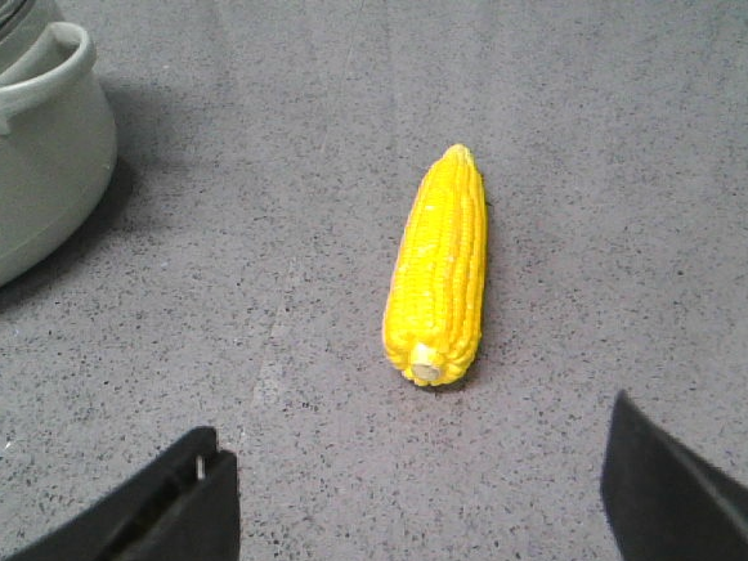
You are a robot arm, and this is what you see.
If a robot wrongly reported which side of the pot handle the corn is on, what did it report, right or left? left
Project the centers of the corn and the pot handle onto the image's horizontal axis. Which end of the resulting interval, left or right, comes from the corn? right
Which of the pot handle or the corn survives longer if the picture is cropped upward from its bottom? the pot handle
